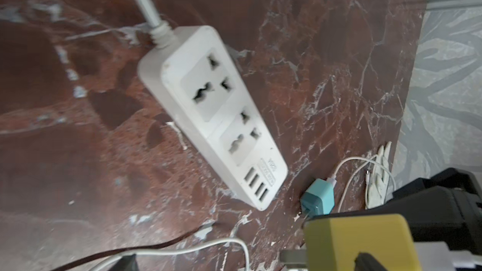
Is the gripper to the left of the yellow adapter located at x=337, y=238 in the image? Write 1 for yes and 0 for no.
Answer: 1
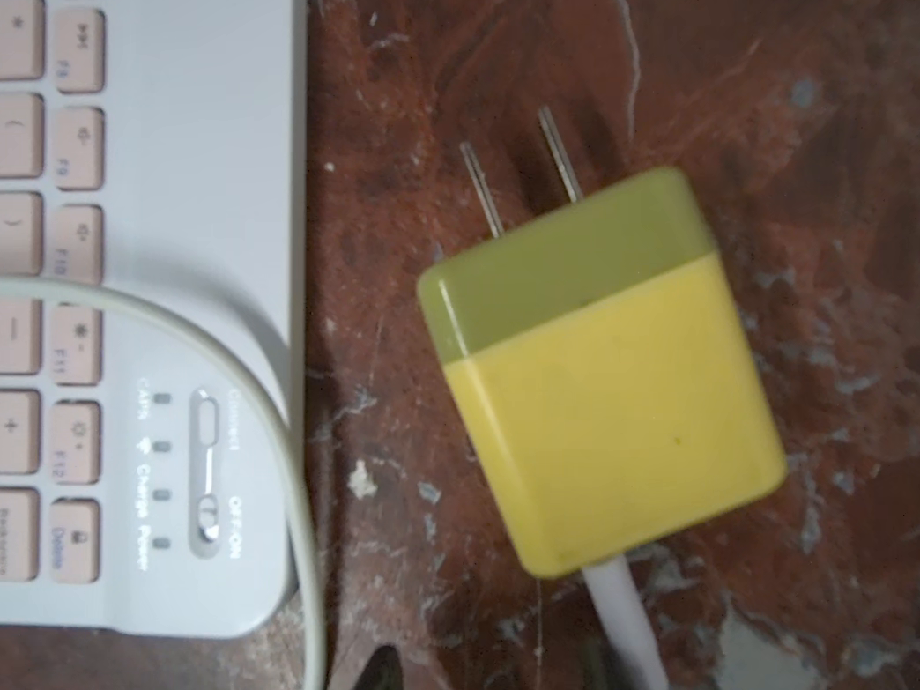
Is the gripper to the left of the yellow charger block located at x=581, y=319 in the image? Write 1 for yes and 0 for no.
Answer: 1
